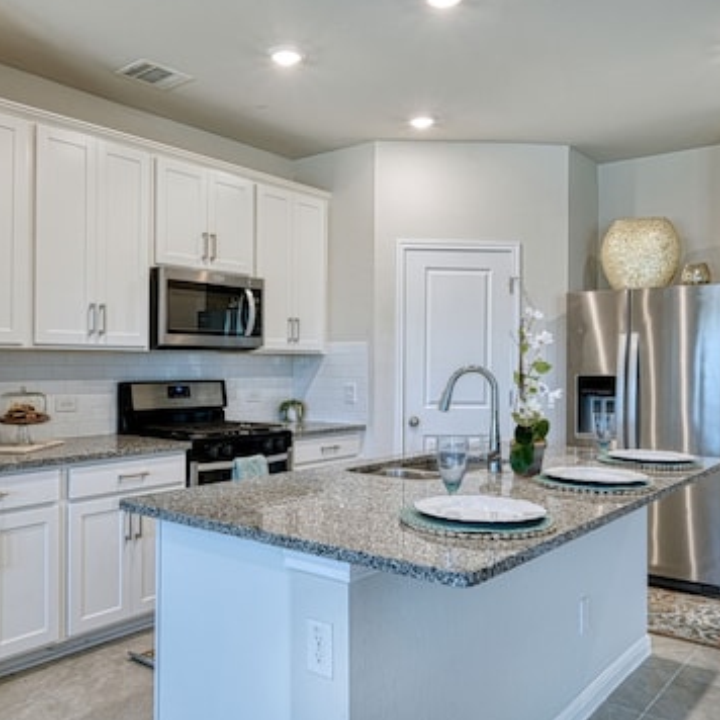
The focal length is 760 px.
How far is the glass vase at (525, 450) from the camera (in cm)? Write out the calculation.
Endpoints: (530, 425), (524, 476)
Physical size ≈ 17.0 cm
Size in pixels = √((530 − 524)² + (476 − 425)²) = 51 px
Depth = focal length × physical size ÷ size in pixels = 760 × 17.0 ÷ 51 = 253.3 cm
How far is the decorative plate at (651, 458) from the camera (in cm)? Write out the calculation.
Endpoints: (605, 454), (697, 460)
Physical size ≈ 32.9 cm
Size in pixels = √((697 − 605)² + (460 − 454)²) = 92 px
Depth = focal length × physical size ÷ size in pixels = 760 × 32.9 ÷ 92 = 271.8 cm
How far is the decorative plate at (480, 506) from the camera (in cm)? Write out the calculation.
Endpoints: (414, 508), (545, 508)
Physical size ≈ 31.1 cm
Size in pixels = 545 − 414 = 131 px
Depth = focal length × physical size ÷ size in pixels = 760 × 31.1 ÷ 131 = 180.4 cm
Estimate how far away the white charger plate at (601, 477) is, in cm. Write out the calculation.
Endpoints: (543, 476), (646, 476)
Physical size ≈ 31.6 cm
Size in pixels = 646 − 543 = 103 px
Depth = focal length × physical size ÷ size in pixels = 760 × 31.6 ÷ 103 = 233.2 cm
